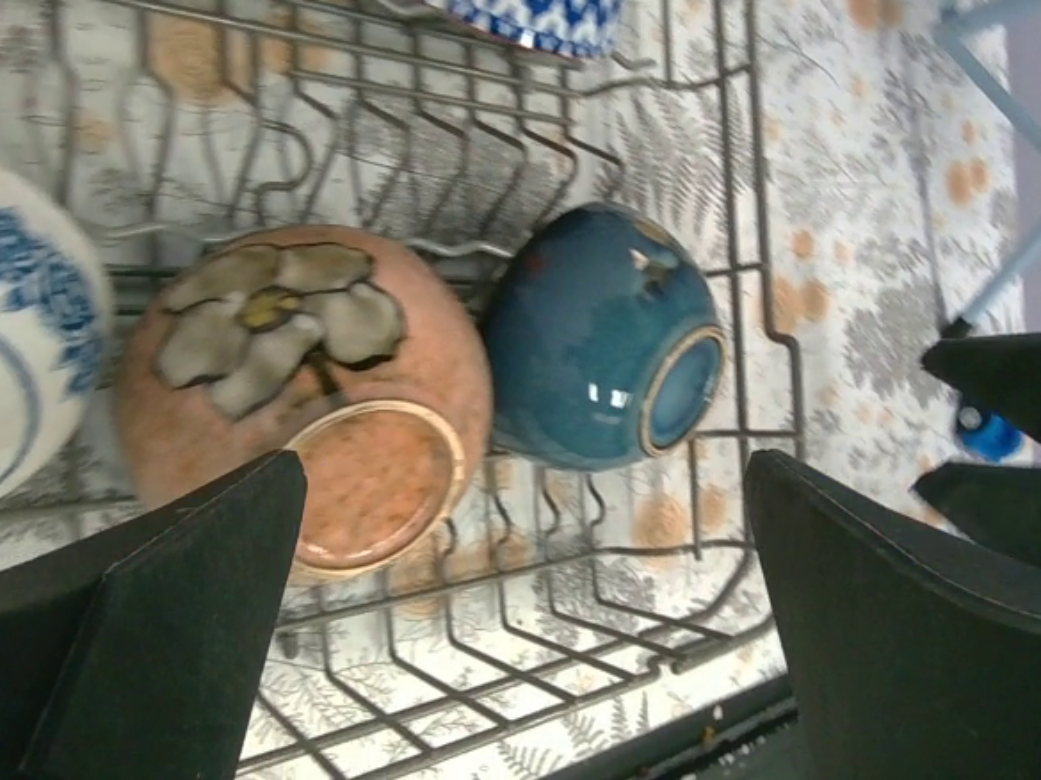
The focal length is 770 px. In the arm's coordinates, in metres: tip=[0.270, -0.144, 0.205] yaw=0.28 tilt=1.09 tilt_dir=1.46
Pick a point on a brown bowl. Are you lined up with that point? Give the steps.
Brown bowl: pixel (301, 348)
Spot straight below the gripper: (346, 446)
Gap right in the image ≈ -0.014 m
Gap up in the image ≈ 0.028 m
Image right, in the arm's axes = (cos(yaw), sin(yaw)) = (cos(0.28), sin(0.28)) = (0.961, 0.276)
Image up, in the arm's axes = (-sin(yaw), cos(yaw)) = (-0.276, 0.961)
Move = gap right × image right + gap up × image up = -0.014 × (0.961, 0.276) + 0.028 × (-0.276, 0.961) = (-0.021, 0.023) m
Goal = tip + move = (0.270, -0.144) + (-0.021, 0.023) = (0.249, -0.121) m
Distance to move = √((-0.021)² + 0.023²) = 0.031 m
Lined up (within 0.02 m)? 0.031 ≥ 0.02, so no
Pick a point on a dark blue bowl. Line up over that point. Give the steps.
Dark blue bowl: pixel (600, 325)
Spot straight below the gripper: (346, 446)
Gap right in the image ≈ 0.103 m
Gap up in the image ≈ 0.044 m
Image right, in the arm's axes = (cos(yaw), sin(yaw)) = (cos(0.28), sin(0.28)) = (0.961, 0.276)
Image up, in the arm's axes = (-sin(yaw), cos(yaw)) = (-0.276, 0.961)
Move = gap right × image right + gap up × image up = 0.103 × (0.961, 0.276) + 0.044 × (-0.276, 0.961) = (0.087, 0.071) m
Goal = tip + move = (0.270, -0.144) + (0.087, 0.071) = (0.357, -0.073) m
Distance to move = √(0.087² + 0.071²) = 0.112 m
Already lined up (within 0.02 m)? 0.112 ≥ 0.02, so no
